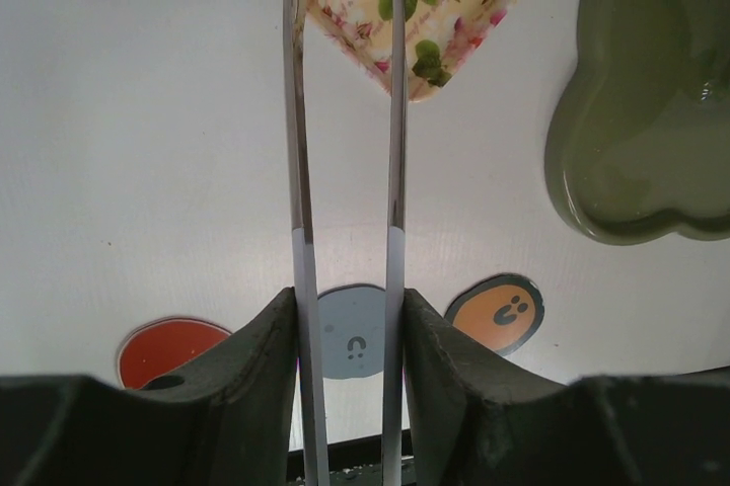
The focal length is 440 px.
the pink floral tray @ x=449, y=24 left or right of hand: Right
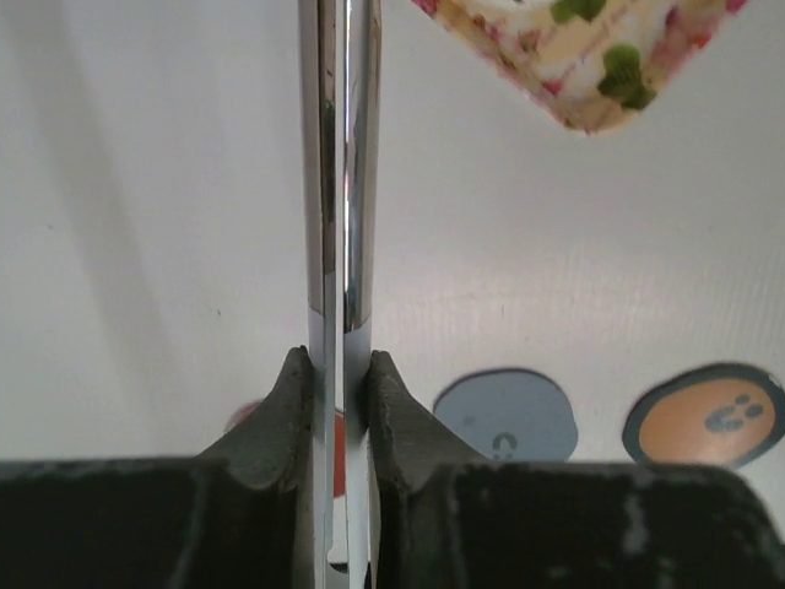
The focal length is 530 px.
the pink floral tray @ x=591, y=54 left or right of hand: Right
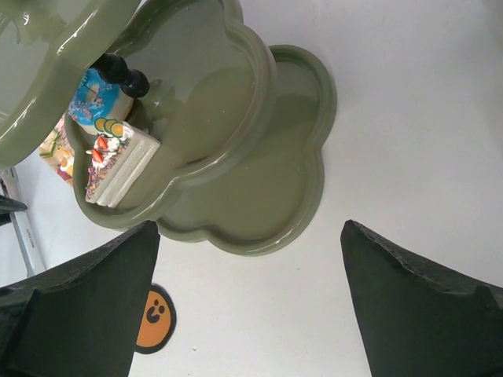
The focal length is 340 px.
the cake slice @ x=124, y=149 left or right of hand: Left
